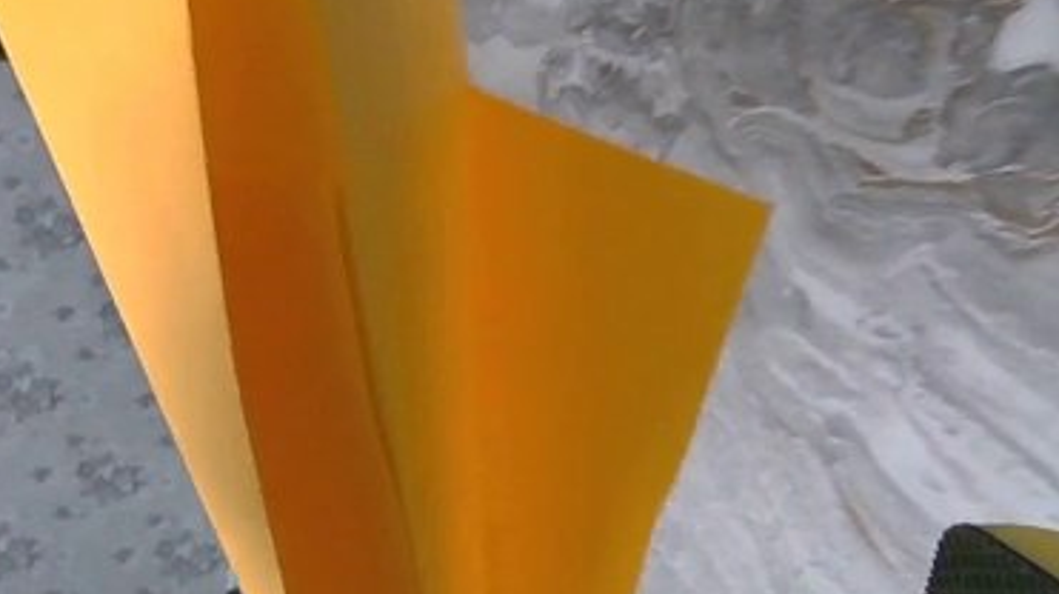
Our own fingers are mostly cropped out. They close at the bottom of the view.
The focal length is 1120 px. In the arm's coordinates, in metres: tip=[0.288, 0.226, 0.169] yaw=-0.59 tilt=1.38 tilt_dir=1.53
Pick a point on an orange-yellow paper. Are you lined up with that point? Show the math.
Orange-yellow paper: at (429, 318)
Where the gripper would land if it went straight down: (393, 586)
Gap right in the picture: about 0.002 m
Gap up in the picture: about 0.023 m
Picture right, in the arm's axes = (cos(yaw), sin(yaw)) = (cos(-0.59), sin(-0.59)) = (0.831, -0.556)
Picture up, in the arm's axes = (-sin(yaw), cos(yaw)) = (0.556, 0.831)
Move = gap right * picture right + gap up * picture up = 0.002 * (0.831, -0.556) + 0.023 * (0.556, 0.831) = (0.014, 0.018) m
Goal = tip + move = (0.288, 0.226) + (0.014, 0.018) = (0.302, 0.244) m
Length of the move = sqrt(0.014^2 + 0.018^2) = 0.023 m
Lined up (within 0.02 m)? 0.023 >= 0.02, so no
